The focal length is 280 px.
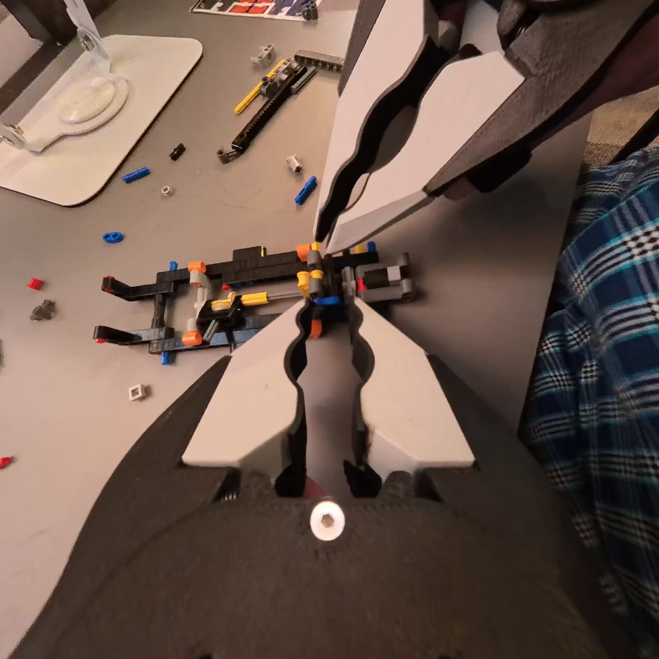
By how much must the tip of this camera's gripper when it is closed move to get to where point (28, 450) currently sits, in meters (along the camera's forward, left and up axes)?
(0.023, 0.191, -0.092)

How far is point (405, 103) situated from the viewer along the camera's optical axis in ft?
0.39

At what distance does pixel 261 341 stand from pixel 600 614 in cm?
9.6

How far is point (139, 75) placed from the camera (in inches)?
11.39

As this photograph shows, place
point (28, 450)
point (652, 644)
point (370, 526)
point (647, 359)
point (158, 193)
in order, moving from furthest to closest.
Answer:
point (158, 193) > point (28, 450) > point (652, 644) > point (647, 359) > point (370, 526)

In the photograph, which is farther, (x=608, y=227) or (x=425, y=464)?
(x=608, y=227)

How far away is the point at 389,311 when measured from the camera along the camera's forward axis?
0.543 feet

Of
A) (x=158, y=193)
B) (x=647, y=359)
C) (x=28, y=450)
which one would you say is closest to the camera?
(x=647, y=359)

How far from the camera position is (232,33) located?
29.3 centimetres

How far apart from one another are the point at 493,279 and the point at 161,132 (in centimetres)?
31.2

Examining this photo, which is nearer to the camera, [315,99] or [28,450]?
[28,450]

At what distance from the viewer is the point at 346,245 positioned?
0.15 meters

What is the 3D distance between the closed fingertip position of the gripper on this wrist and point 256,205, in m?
0.11

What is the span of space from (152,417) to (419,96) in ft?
0.71

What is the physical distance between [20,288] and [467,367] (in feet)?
1.10

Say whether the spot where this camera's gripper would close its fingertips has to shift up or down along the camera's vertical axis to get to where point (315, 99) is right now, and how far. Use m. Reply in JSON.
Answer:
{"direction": "up", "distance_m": 0.183}

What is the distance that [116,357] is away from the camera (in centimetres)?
18.6

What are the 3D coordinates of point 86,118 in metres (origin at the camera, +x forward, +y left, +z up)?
(0.269, 0.236, 0.205)

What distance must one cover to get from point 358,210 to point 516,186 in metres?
0.12

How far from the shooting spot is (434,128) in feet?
0.34

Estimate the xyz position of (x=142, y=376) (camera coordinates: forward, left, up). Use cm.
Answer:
(17.8, 12.0, -3.0)

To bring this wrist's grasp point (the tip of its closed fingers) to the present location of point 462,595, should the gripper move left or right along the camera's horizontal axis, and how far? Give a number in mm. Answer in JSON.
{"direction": "right", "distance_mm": 20}

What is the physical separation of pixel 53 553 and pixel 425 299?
0.25 metres

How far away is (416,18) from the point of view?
0.324 ft

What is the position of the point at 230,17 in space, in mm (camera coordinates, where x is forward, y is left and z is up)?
(304, 109, 344)

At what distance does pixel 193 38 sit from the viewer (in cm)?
30.3

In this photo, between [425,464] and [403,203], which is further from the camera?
[403,203]
